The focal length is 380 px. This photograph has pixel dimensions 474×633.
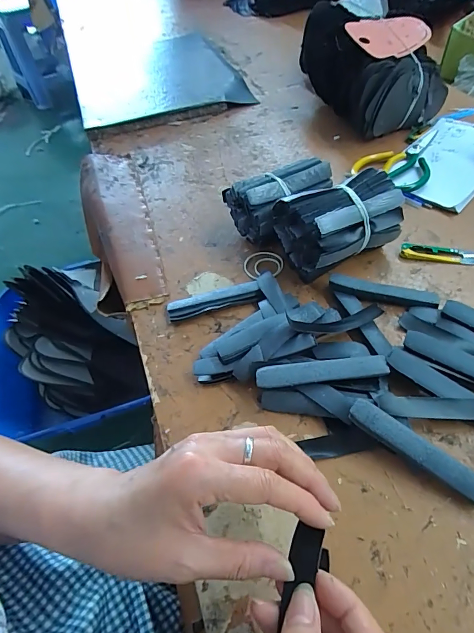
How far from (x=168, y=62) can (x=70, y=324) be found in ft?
2.218

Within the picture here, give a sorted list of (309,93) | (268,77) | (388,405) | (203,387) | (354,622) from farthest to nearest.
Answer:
1. (268,77)
2. (309,93)
3. (203,387)
4. (388,405)
5. (354,622)

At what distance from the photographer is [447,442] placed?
11.61 inches

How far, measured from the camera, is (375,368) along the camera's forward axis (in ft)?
1.053

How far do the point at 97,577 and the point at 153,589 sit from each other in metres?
0.048

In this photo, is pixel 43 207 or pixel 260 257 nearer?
pixel 260 257

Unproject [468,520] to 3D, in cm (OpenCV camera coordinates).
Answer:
(17.3, 15.1, 25.8)

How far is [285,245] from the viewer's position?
0.436 metres

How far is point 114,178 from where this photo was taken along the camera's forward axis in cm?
60.0

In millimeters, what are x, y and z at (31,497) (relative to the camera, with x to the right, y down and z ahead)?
(-121, 110, 250)

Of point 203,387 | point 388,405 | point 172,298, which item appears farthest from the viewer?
point 172,298

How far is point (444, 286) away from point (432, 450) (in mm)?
202

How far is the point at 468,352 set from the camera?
1.059 feet

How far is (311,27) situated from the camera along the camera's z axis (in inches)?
24.32

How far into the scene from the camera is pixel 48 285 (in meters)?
1.081

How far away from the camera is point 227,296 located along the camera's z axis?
0.421 meters

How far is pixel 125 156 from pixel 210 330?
39.5 centimetres

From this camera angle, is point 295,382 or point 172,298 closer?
point 295,382

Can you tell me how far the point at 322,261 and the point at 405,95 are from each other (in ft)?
1.179

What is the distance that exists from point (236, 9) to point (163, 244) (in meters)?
1.014

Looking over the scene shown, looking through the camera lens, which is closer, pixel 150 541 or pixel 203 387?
pixel 150 541

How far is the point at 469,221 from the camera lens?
454mm

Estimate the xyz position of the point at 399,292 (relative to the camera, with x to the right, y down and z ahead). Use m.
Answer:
(0.174, -0.026, 0.379)
